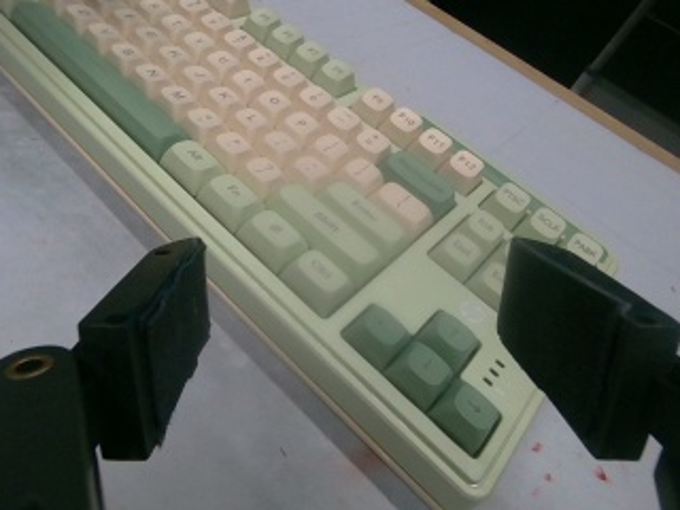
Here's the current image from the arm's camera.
In this picture, how far from the camera is the point at (x=423, y=294)? Round it. Tell me briefly.
=> 7 inches or so.
Can you tell how far the point at (x=162, y=230) is from the camera? Round it. Tell me briefly.
=> Looks like 7 inches.
Which is farther away in this picture, the point at (x=321, y=436) or the point at (x=147, y=215)? Tell me briefly.
=> Farther: the point at (x=147, y=215)
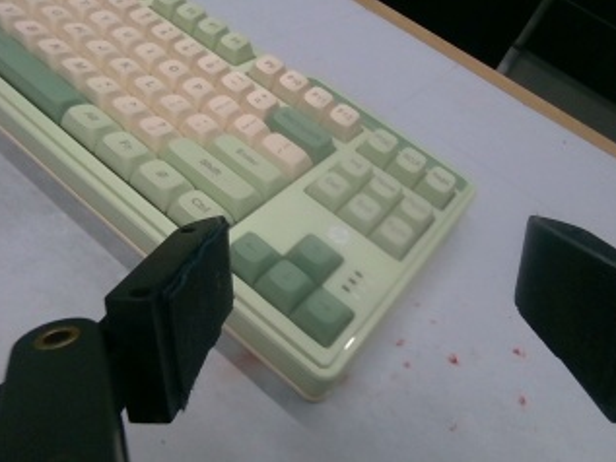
In this picture, how far from the camera is the point at (x=144, y=183)? Round it. Tell me briefly.
=> 7 inches or so.
Can you tell how far the point at (x=43, y=340) is from the camera? Round it. Tell me briefly.
=> Looks like 3 inches.
Which is farther away in this picture, the point at (x=92, y=338) or the point at (x=315, y=332)? Tell me briefly.
=> Farther: the point at (x=315, y=332)
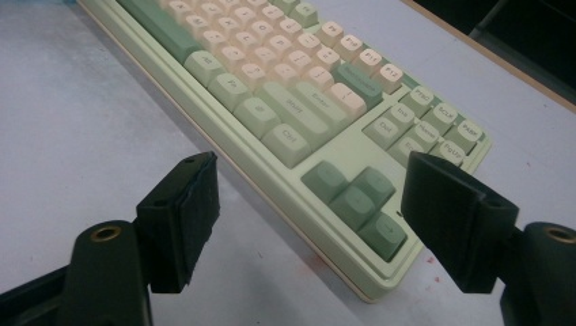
In this picture, how far from the camera is the point at (x=63, y=146)? Round it. Tell me briefly.
=> 6 inches or so.
Can you tell how far the point at (x=495, y=163) is from the camera? Round it. Tell me briefly.
=> Looks like 10 inches.
Which is farther away in this picture, the point at (x=91, y=171) or the point at (x=165, y=311)? Tell me briefly.
=> Farther: the point at (x=91, y=171)
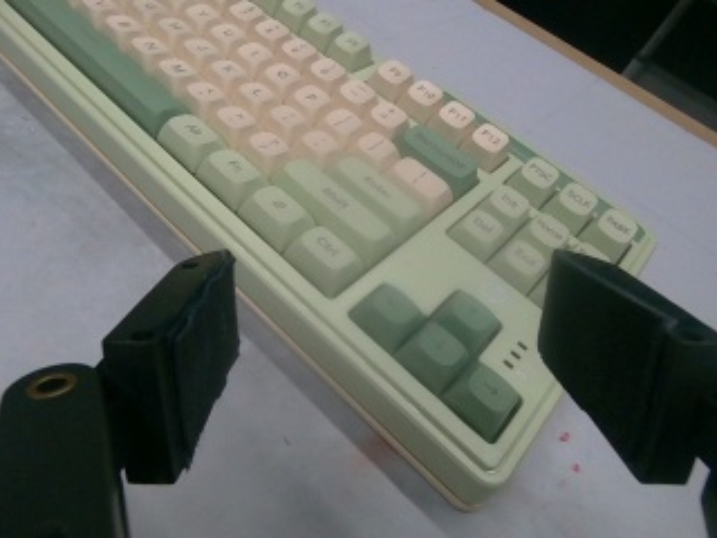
In this picture, how far from the camera is the point at (x=63, y=146)? Round it. Tell me briefly.
=> 8 inches or so.
Can you tell how far the point at (x=319, y=68) is from the camera? Round it. Tell me briefly.
=> Looks like 9 inches.
Which is farther away in this picture, the point at (x=601, y=299) or the point at (x=449, y=243)? Tell me briefly.
=> Farther: the point at (x=449, y=243)
